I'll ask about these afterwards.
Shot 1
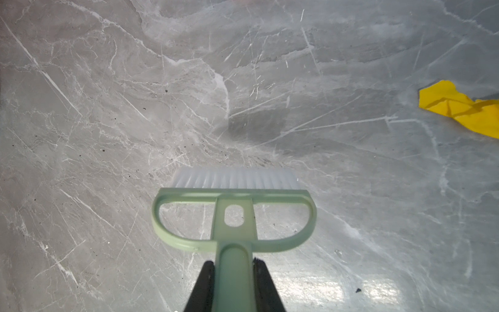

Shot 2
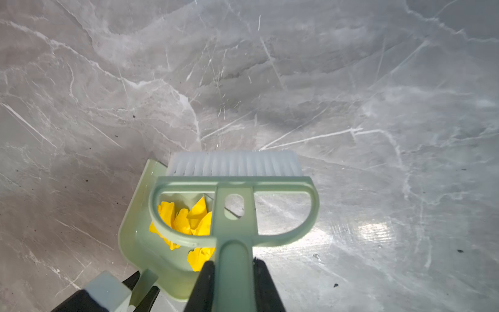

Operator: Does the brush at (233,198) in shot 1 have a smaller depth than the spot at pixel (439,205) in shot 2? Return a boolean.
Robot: true
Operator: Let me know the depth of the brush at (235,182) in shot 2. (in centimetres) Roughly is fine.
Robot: 12cm
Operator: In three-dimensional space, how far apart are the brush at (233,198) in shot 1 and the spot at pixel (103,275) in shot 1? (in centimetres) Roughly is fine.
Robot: 28cm
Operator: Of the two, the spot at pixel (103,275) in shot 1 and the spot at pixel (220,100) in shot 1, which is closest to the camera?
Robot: the spot at pixel (220,100) in shot 1
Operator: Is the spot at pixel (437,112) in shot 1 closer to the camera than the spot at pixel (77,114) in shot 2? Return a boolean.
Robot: true
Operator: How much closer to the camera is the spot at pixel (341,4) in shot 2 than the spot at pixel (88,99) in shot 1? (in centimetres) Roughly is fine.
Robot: 12cm
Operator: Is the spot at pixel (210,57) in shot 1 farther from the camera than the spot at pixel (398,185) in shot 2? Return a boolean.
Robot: true
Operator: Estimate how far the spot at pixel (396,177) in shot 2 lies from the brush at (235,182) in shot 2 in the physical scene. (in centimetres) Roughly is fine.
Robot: 15cm
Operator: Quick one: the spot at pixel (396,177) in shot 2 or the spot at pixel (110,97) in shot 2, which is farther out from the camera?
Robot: the spot at pixel (110,97) in shot 2
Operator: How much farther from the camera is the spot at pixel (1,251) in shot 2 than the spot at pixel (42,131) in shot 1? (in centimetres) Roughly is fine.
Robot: 5cm
